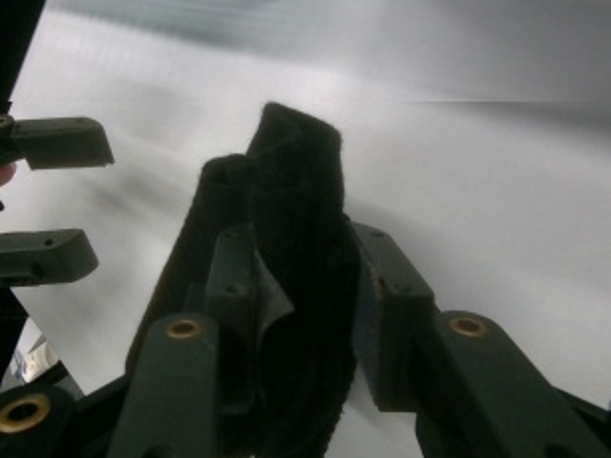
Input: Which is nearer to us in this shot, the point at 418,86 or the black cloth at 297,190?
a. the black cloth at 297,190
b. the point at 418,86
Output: a
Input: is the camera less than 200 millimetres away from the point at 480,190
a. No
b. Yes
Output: b
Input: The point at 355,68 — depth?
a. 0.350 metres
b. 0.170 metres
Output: b
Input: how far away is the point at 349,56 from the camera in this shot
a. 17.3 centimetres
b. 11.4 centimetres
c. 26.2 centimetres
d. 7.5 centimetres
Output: a
